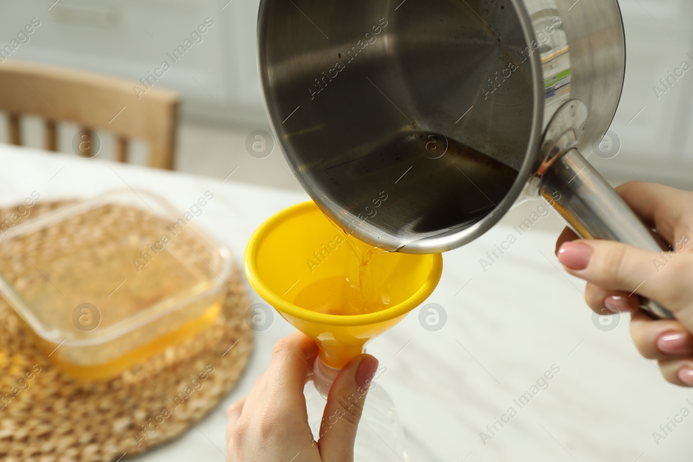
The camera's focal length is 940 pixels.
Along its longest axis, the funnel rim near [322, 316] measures 0.080 m.
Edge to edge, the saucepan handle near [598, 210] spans 0.024 m.
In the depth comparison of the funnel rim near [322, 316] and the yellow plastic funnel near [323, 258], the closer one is the funnel rim.
